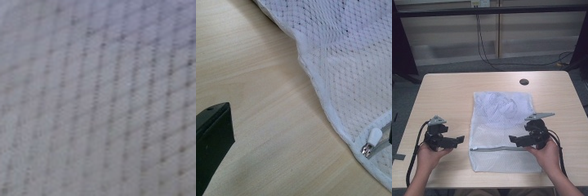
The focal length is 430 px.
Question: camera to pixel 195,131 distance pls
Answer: about 0.156 m

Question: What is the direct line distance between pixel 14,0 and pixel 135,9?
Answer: about 0.052 m

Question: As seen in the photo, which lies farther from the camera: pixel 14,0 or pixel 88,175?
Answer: pixel 14,0

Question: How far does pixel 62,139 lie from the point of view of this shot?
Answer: about 0.159 m

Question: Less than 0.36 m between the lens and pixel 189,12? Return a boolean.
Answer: true

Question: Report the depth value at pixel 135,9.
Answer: about 0.170 m

